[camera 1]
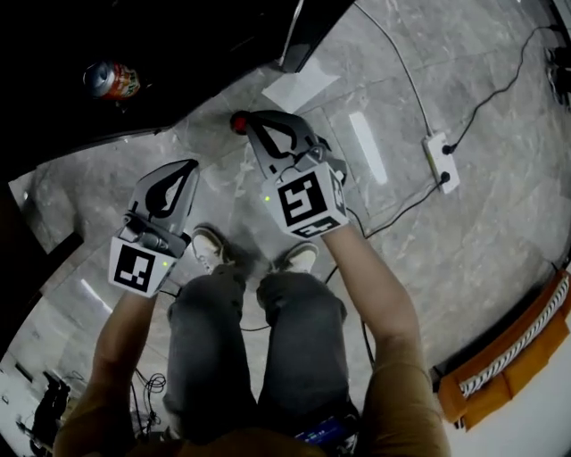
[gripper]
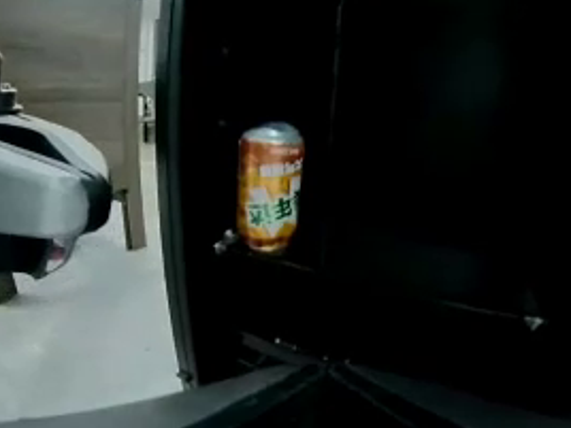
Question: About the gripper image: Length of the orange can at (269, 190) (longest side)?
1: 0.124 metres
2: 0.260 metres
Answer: 1

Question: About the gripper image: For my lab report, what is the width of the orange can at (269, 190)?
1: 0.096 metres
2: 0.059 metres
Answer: 2

